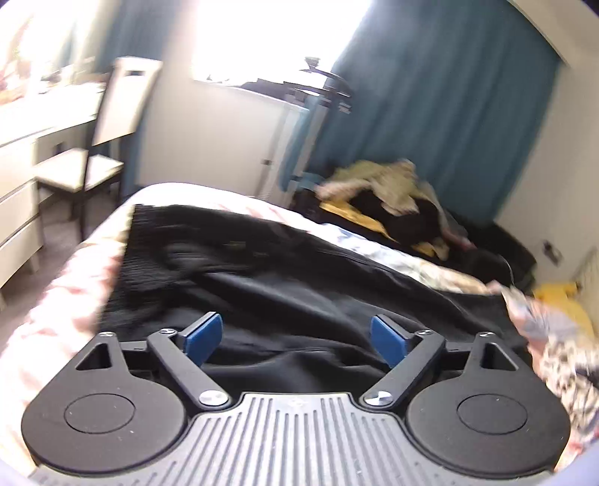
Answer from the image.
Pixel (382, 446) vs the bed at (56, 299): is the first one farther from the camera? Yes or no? No.
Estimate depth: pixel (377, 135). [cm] 153.2 centimetres.
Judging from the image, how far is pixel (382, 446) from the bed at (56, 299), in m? 0.385 metres.
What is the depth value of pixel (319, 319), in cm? 36.7 centimetres.
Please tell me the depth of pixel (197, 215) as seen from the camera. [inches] 16.4 inches.
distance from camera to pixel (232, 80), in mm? 1484 millimetres.
